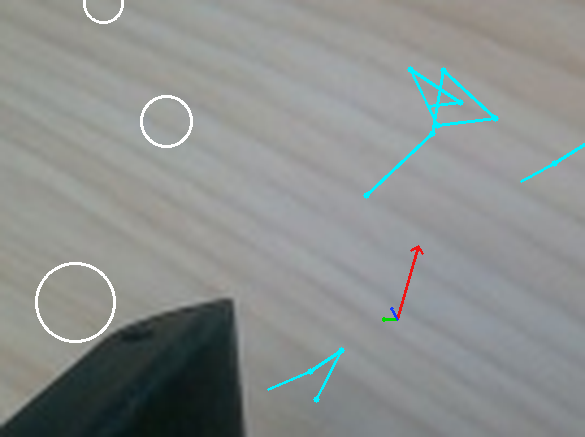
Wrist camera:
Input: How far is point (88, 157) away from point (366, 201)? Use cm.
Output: 4.6
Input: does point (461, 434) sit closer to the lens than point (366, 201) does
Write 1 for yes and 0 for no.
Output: 1
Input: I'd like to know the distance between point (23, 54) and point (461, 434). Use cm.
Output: 10.5
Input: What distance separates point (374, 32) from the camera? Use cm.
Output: 16.6
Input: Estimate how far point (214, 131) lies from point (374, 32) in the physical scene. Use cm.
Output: 3.2
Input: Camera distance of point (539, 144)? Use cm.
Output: 14.5
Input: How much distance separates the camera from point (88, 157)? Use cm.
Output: 16.2
